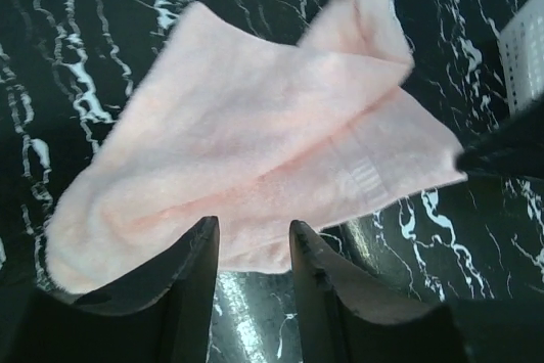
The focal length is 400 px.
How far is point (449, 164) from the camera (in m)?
0.300
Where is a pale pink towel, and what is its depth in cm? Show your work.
Position in the image: (247, 130)
Endpoints: (228, 23), (263, 271)
Size in the image = √((263 - 228)² + (271 - 23)²) = 250 px
Real size ≈ 24.5 cm
Distance = focal length · real size / size in the image = 400 · 24.5 / 250 = 39.2 cm
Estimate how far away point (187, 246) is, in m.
0.111
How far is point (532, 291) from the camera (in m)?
0.457
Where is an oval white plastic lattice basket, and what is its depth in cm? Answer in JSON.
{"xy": [536, 42], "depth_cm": 42.7}
